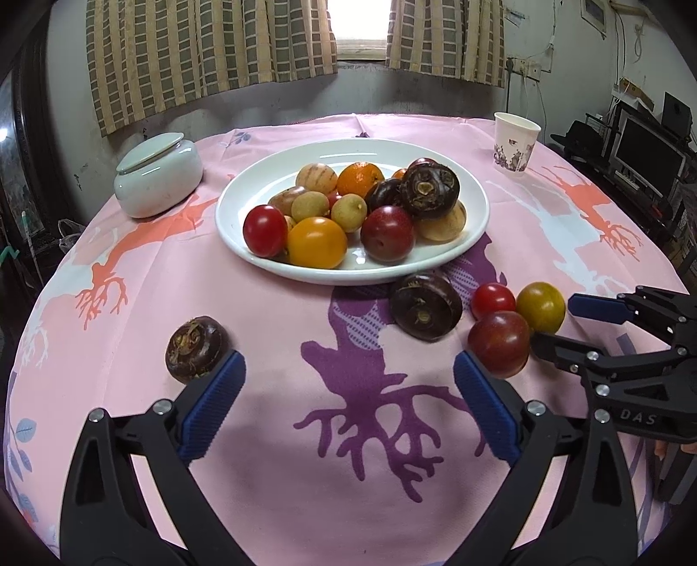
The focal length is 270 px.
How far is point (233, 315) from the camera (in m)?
0.171
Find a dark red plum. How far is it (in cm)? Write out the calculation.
Position in the image: (387, 234)
Opposite edges: (362, 244), (414, 225)
Size in the image = √((414 - 362)² + (244 - 225)²) = 55 px
True size ≈ 3.8 cm
Depth = focal length · true size / size in the image = 270 · 3.8 / 55 = 18.7 cm
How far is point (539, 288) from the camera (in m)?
0.144
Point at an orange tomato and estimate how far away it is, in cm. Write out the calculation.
Position in the image: (317, 242)
Opposite edges: (287, 240), (347, 245)
Size in the image = √((347 - 287)² + (245 - 240)²) = 60 px
True size ≈ 4.0 cm
Depth = focal length · true size / size in the image = 270 · 4.0 / 60 = 18.0 cm
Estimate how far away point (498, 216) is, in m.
0.250
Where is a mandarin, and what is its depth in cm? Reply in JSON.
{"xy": [361, 178], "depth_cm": 21.6}
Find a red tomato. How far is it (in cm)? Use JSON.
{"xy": [264, 230], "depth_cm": 15.2}
